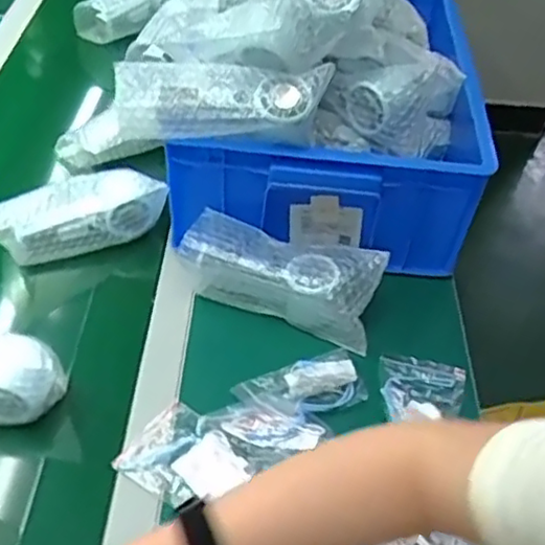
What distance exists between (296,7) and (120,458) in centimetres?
45.0

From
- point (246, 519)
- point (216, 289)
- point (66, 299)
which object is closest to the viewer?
point (246, 519)

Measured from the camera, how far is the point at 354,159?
2.235ft

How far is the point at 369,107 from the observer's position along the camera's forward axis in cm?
71.0

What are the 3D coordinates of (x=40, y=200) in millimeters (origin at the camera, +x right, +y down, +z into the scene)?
(-252, -78, 753)

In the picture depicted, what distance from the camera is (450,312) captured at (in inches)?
32.49

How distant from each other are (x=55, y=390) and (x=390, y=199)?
0.381 meters

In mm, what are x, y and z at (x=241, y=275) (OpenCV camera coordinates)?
(-33, 3, 716)

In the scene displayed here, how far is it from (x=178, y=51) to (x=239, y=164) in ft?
0.514

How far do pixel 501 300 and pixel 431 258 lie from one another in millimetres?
1023

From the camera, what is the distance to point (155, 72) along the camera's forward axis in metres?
0.639

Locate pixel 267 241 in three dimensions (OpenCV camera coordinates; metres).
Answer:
(-0.005, -0.033, 0.730)

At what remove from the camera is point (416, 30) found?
2.537ft

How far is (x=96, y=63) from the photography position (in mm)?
1139

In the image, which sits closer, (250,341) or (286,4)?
(286,4)

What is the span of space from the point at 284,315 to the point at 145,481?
0.756 ft

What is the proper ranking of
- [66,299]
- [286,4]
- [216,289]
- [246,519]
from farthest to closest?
[66,299] > [216,289] > [286,4] > [246,519]

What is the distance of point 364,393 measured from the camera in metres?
0.659

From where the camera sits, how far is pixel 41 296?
81.2 cm

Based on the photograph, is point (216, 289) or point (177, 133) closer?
point (177, 133)

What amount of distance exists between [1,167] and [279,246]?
868 millimetres

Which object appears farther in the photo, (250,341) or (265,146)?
(250,341)

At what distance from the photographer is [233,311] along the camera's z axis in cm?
75.1
